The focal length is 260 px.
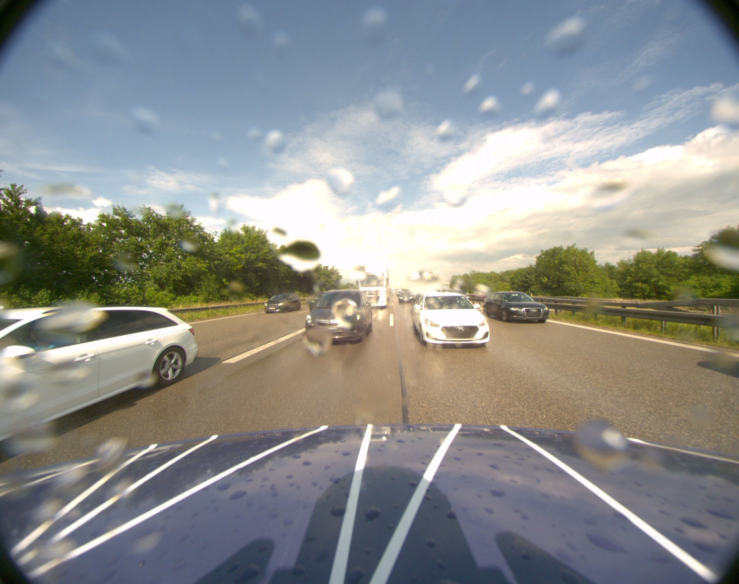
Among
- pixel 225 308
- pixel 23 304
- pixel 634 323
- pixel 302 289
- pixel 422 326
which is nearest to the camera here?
pixel 422 326

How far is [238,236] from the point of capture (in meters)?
30.1

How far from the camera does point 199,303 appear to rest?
21.4m

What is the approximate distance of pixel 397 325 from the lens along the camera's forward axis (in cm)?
1231

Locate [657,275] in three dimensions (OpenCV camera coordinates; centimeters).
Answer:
(3728, -259, 3371)

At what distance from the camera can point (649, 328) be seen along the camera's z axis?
28.8 ft

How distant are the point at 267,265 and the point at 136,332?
32.7 metres

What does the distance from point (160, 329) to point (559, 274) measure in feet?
218

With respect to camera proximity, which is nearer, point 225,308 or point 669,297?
point 225,308

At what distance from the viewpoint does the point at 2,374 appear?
2.48 metres

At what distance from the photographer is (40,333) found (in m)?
2.95

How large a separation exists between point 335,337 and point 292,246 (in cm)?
4123

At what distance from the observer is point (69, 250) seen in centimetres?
1511

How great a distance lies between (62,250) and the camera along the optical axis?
14.9 m

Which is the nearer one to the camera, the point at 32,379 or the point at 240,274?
the point at 32,379

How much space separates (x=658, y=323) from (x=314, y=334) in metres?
10.5

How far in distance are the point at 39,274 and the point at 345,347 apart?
19.2 meters

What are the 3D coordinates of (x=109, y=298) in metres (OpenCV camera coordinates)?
(-15.67, 0.23, 15.53)

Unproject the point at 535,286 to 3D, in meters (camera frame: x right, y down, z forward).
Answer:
(38.16, -2.02, 60.07)

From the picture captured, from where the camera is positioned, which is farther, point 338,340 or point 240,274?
point 240,274

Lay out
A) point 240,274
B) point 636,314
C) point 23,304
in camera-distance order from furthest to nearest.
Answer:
1. point 240,274
2. point 23,304
3. point 636,314

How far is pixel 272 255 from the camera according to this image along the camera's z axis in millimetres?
32866

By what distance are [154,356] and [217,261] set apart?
2449cm
